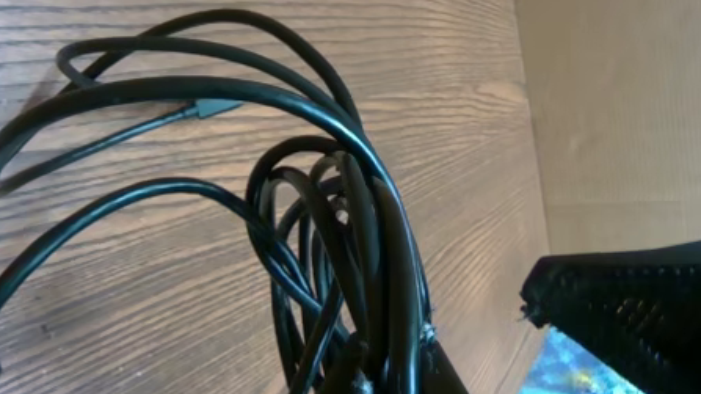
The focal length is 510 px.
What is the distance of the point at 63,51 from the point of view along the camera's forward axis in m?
0.230

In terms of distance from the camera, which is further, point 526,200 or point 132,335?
point 526,200

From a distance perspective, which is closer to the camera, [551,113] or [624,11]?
[624,11]

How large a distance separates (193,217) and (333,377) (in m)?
0.222

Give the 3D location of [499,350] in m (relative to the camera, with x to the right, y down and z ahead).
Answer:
(0.192, 0.197, 0.644)

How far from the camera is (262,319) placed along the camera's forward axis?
31.7cm

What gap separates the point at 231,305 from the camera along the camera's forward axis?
0.299 metres

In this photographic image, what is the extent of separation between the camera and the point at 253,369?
12.16 inches

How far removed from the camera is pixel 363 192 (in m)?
0.103

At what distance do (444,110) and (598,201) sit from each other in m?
0.433

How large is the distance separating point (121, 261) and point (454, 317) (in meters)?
0.375

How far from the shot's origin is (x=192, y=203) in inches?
11.06

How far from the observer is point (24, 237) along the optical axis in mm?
216

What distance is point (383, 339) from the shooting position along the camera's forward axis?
3.29 inches

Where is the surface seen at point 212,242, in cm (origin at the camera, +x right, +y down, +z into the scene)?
(-7.5, 2.5, 29.0)

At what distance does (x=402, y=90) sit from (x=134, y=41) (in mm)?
287

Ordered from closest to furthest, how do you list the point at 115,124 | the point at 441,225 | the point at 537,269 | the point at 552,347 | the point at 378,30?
the point at 537,269 → the point at 115,124 → the point at 378,30 → the point at 441,225 → the point at 552,347
